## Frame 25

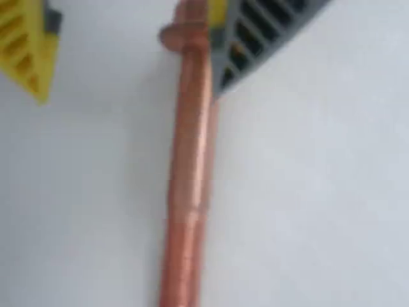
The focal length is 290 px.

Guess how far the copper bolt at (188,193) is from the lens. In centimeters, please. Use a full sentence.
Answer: Seen from the camera, the copper bolt at (188,193) lies at a depth of 13.0cm.
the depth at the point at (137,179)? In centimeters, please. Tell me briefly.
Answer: The point at (137,179) sits 14.0cm from the camera.
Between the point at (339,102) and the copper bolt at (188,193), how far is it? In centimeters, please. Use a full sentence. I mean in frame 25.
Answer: The segment joining the copper bolt at (188,193) and the point at (339,102) has a length of 8.6cm.
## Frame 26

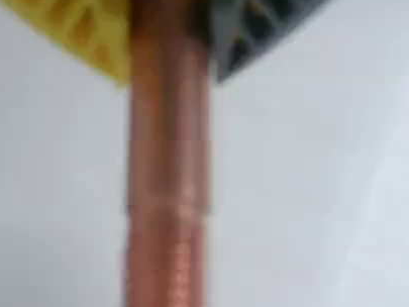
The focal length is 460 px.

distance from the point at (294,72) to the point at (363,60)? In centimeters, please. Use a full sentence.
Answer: As the crow flies, the point at (294,72) to the point at (363,60) is 2.4cm.
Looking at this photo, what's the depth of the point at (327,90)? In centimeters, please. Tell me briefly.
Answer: The scene depth at the point at (327,90) is 16.8cm.
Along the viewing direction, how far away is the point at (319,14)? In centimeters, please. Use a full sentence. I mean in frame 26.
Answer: In camera coordinates, the point at (319,14) has a depth of 16.1cm.
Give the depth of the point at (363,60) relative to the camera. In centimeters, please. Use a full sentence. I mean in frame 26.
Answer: The camera sees the point at (363,60) at a depth of 16.6cm.
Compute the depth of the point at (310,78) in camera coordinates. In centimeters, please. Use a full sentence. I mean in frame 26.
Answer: In camera coordinates, the point at (310,78) has a depth of 16.6cm.
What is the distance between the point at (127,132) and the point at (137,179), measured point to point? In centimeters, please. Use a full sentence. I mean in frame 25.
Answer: The actual distance between the point at (127,132) and the point at (137,179) is close to 2.3cm.
